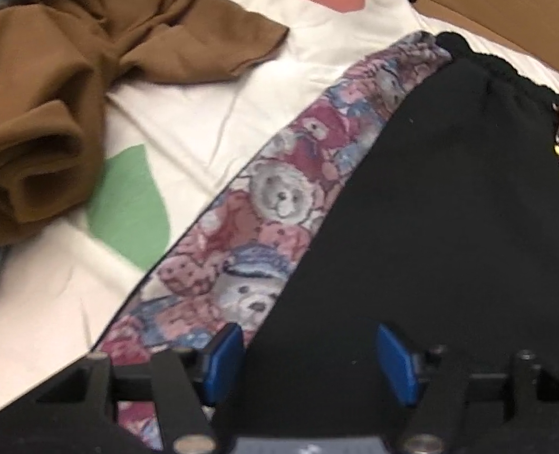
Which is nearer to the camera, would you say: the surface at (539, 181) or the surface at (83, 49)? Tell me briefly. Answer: The surface at (83, 49), by the look of it.
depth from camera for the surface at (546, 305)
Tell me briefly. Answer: Around 193 mm.
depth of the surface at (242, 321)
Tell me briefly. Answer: Around 177 mm.
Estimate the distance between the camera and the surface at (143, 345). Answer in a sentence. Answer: It's roughly 161 mm from the lens.
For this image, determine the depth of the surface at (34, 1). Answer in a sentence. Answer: It's roughly 201 mm from the lens.
